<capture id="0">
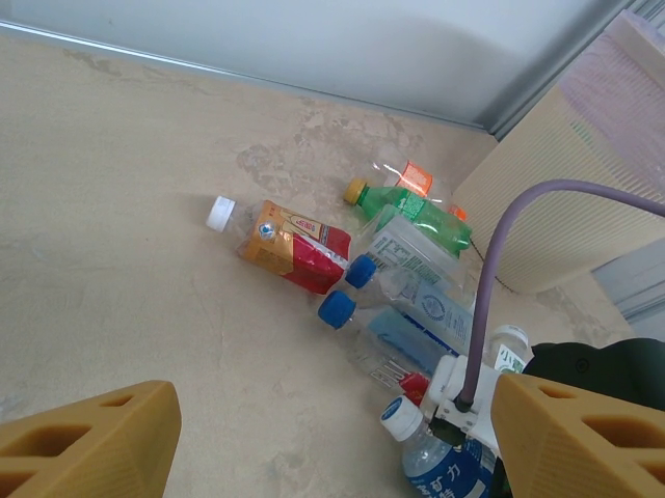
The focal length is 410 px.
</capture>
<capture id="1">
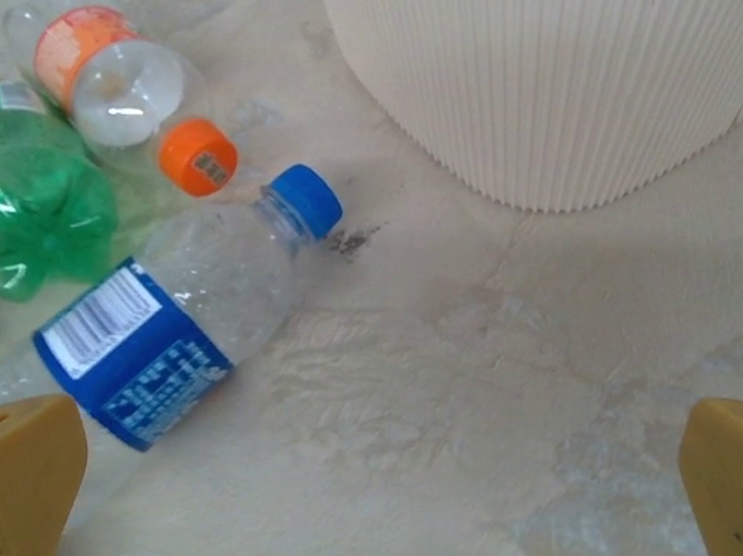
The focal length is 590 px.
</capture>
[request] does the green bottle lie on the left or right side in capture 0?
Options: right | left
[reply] right
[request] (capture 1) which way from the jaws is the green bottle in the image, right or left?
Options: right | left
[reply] left
